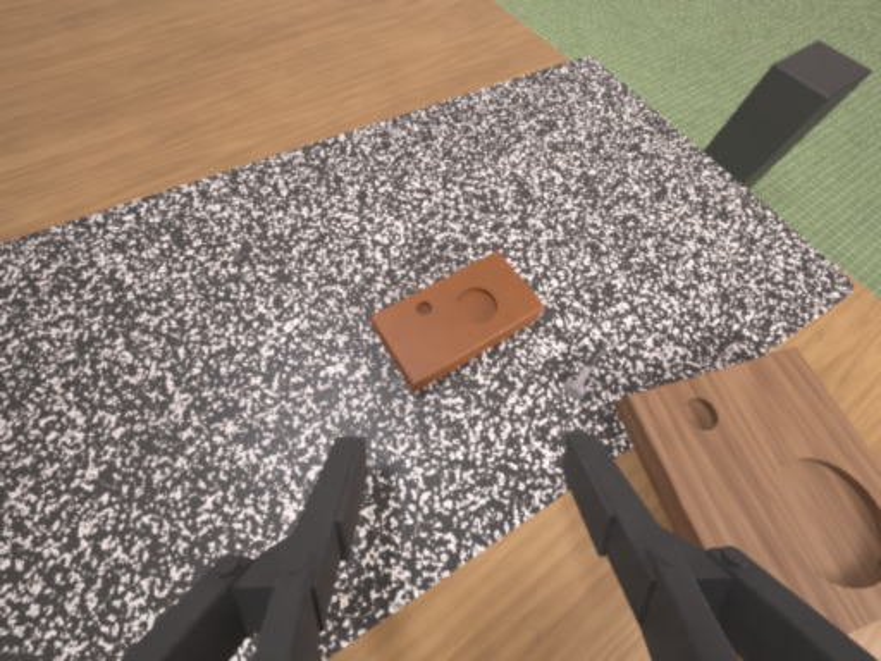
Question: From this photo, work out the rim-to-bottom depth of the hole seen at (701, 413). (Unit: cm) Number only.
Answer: 0.4

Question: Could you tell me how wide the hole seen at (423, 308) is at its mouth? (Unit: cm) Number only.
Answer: 0.8

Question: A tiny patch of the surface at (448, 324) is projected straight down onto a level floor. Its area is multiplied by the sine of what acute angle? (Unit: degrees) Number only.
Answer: 90

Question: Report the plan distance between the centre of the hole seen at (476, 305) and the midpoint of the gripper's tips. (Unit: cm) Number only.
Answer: 7.1

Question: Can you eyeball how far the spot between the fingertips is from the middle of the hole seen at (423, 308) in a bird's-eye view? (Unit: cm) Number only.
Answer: 6.9

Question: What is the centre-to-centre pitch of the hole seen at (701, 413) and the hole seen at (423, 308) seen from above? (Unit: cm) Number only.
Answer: 13.0

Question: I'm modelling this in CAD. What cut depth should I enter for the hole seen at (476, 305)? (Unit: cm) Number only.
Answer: 0.3

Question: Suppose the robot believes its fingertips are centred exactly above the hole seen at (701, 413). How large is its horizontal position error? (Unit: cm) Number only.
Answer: 10.7

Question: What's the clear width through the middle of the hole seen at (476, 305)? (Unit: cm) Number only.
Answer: 1.9

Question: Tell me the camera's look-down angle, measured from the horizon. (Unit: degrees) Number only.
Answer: 65

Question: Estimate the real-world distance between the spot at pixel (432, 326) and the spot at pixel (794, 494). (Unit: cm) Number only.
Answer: 16.6

